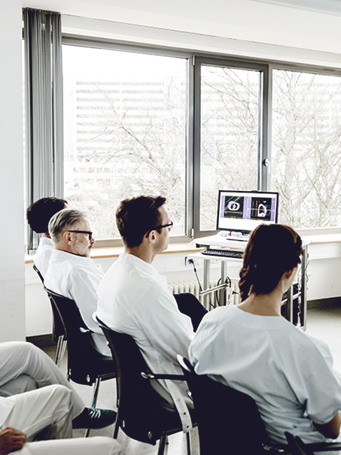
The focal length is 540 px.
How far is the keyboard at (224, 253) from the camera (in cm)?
422.3
